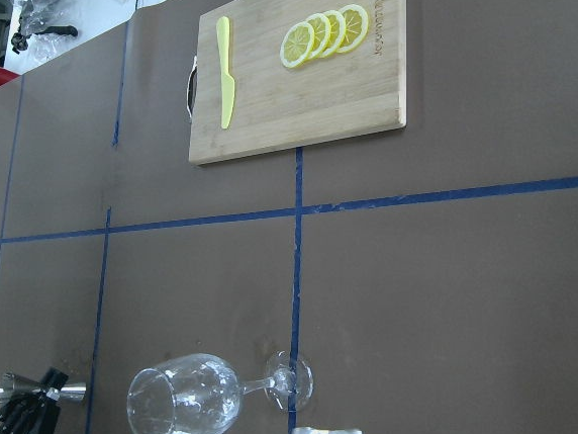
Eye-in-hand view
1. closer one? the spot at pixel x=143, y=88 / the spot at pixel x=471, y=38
spot at pixel x=471, y=38
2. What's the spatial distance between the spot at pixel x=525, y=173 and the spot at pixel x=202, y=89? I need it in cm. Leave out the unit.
46.1
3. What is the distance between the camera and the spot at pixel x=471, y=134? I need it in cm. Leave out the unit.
47.3
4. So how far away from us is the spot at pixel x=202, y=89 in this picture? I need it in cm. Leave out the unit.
69.7
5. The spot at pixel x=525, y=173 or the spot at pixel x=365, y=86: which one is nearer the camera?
spot at pixel x=525, y=173
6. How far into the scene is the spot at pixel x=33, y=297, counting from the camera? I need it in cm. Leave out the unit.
92.0
